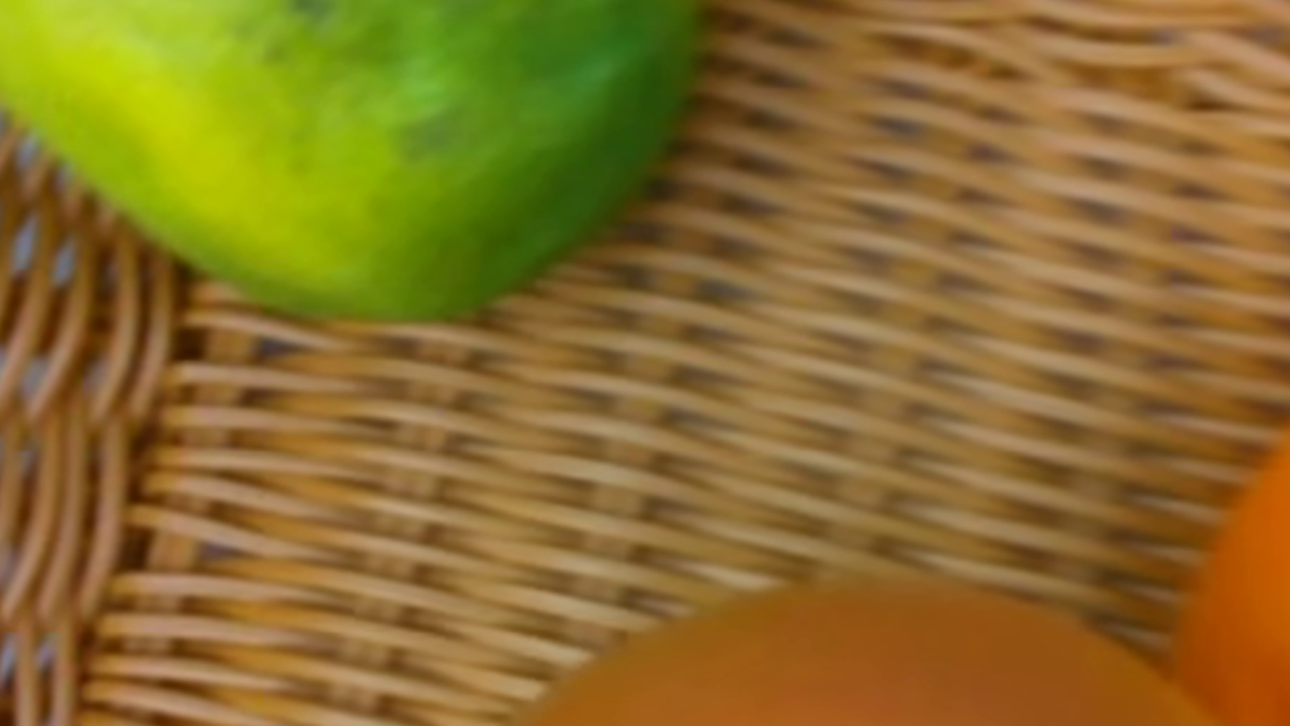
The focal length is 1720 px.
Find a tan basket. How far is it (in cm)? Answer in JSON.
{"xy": [1044, 197], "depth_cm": 19.2}
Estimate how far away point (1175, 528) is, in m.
0.190
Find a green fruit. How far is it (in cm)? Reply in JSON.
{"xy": [369, 112], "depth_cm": 14.0}
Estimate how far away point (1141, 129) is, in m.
0.193
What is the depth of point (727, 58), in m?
0.191
